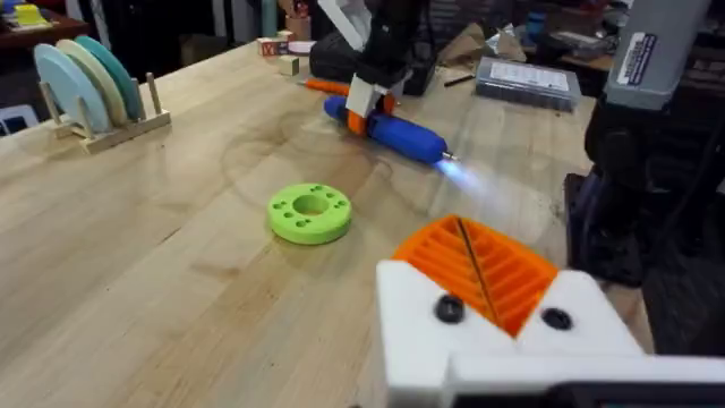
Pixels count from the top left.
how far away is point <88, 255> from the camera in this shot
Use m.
About 0.381 meters.
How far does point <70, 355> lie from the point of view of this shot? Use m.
I'd estimate 0.301 meters.
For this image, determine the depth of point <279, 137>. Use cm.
Roughly 60.0 centimeters from the viewpoint.
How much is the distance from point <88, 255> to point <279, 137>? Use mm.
295 millimeters
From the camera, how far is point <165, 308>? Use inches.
13.4 inches or so.
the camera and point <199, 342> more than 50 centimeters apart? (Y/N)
N
